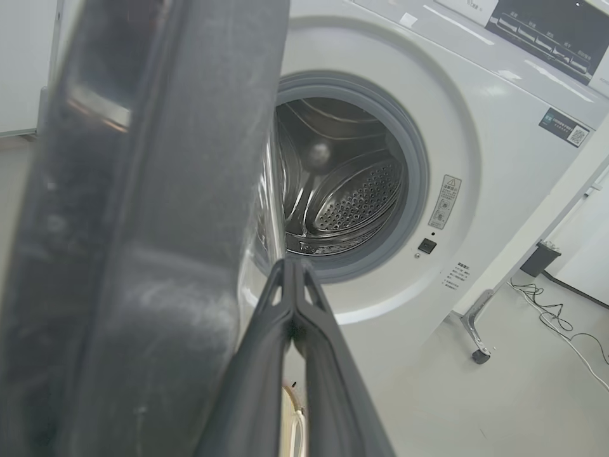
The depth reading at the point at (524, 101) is 37.5 cm.
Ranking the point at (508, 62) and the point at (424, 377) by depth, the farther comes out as the point at (424, 377).
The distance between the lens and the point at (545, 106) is 37.6 cm.
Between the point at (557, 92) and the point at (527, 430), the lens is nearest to the point at (557, 92).
